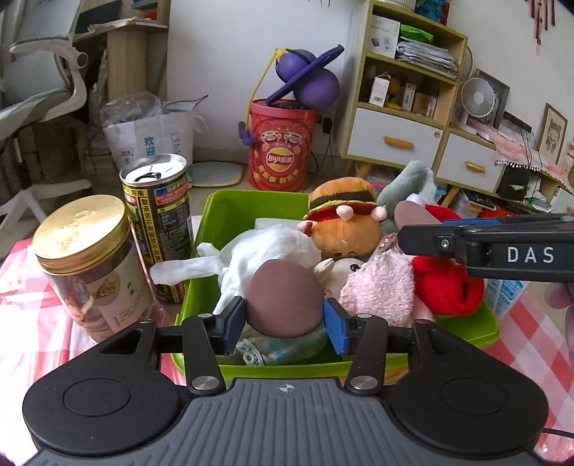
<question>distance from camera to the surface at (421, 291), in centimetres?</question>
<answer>Its depth is about 17.5 cm.</answer>
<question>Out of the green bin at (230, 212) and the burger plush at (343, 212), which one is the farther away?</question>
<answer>The green bin, it's more distant.</answer>
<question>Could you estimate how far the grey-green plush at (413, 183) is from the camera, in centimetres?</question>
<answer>Around 25.8 cm.</answer>
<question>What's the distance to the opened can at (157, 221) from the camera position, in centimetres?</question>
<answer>About 18.0 cm.</answer>
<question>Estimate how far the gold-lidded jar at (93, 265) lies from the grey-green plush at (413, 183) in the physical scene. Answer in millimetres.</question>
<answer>Roughly 295 mm.</answer>
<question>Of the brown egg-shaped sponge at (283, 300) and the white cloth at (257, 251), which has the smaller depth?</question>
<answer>The brown egg-shaped sponge is the nearer one.</answer>
